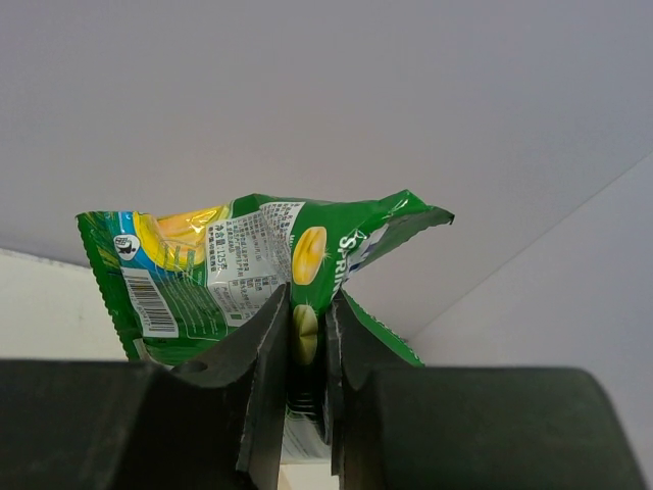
Between the chip bag at x=229, y=271 and the point at x=531, y=282, which is nearer the lens?
Answer: The chip bag at x=229, y=271
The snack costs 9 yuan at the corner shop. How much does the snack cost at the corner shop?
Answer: 9 yuan
Work out how far the chip bag at x=229, y=271 is from the point at x=228, y=194.
Answer: Roughly 31.8 centimetres
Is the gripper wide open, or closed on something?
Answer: Closed on a packet
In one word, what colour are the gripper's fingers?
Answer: Black
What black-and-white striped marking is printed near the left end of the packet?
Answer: A barcode is printed near the left end of the packet.
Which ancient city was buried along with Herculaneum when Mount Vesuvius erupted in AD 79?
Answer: Pompeii was buried by the eruption of Mount Vesuvius in AD 79.
